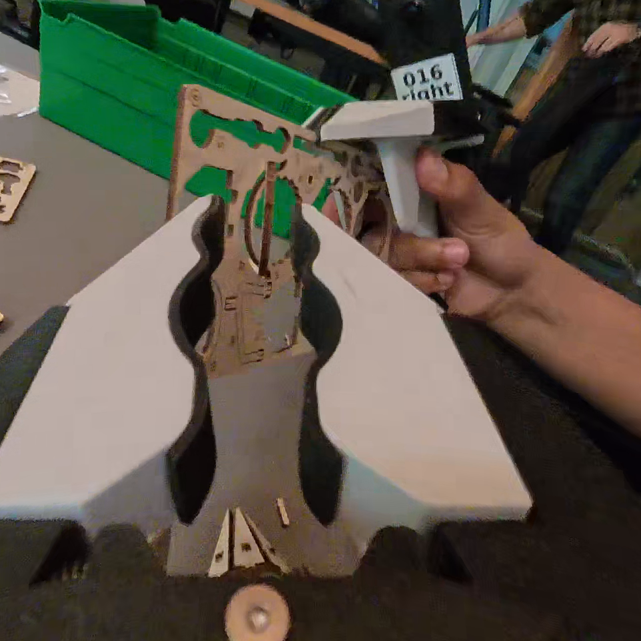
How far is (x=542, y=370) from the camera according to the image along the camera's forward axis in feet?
1.266

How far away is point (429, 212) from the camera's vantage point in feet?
0.980

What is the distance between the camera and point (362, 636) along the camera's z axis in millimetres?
54

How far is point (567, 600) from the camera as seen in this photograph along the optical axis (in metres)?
0.063

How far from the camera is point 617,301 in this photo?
1.216 feet

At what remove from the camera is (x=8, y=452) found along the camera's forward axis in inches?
2.70

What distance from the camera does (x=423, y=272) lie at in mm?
300

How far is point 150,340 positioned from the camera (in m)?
0.086
